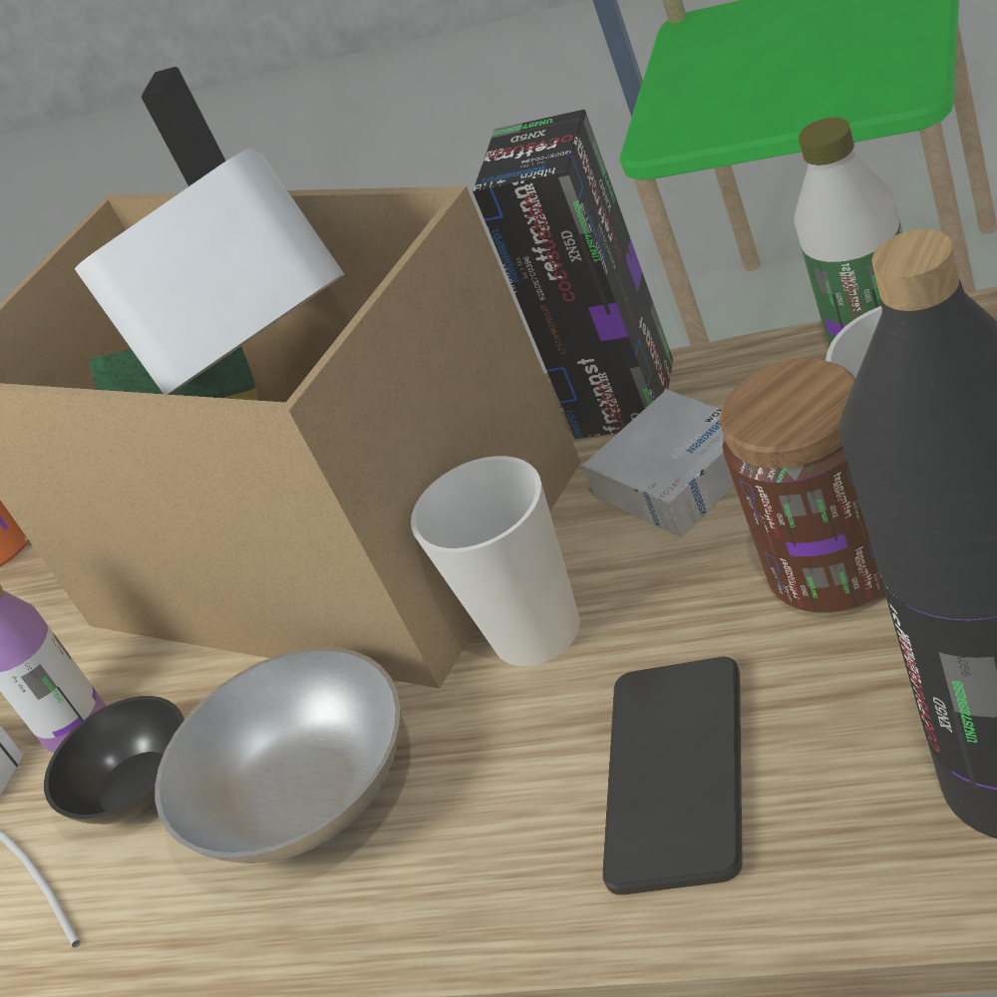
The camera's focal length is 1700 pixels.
distance camera to the surface at column 905, row 681 ... 897 millimetres
Euclidean the surface at column 21, row 577–the bowl at column 280, row 756 ... 343 millimetres
the bowl at column 280, row 756 distance to camera ... 1012 millimetres
farther from camera (the surface at column 78, row 654 vs the bottle at column 935, row 502) ... The surface at column 78, row 654
the surface at column 947, row 194 depth beyond the jar at column 800, row 485 ... 1314 millimetres
the surface at column 905, row 681 distance from the bottle at column 935, row 502 ... 253 millimetres
straight-line distance the jar at column 800, row 485 to the cup at column 506, row 566 ... 169 millimetres
distance camera to the cup at column 506, row 566 ... 941 millimetres
